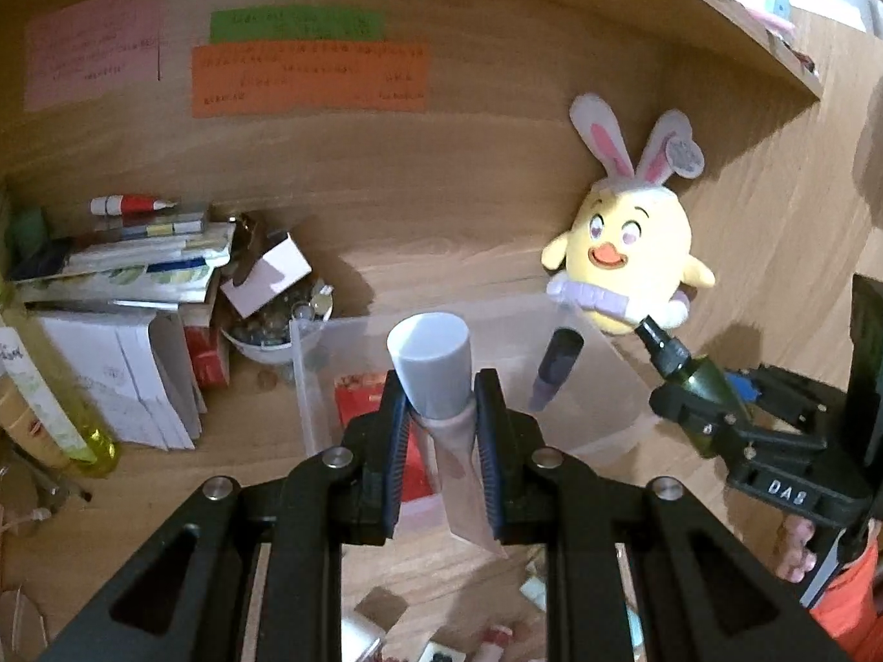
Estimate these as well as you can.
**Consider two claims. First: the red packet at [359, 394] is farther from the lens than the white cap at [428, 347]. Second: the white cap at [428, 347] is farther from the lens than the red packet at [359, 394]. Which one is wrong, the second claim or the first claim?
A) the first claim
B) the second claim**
B) the second claim

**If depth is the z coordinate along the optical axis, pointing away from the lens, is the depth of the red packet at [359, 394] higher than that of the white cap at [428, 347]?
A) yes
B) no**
A) yes

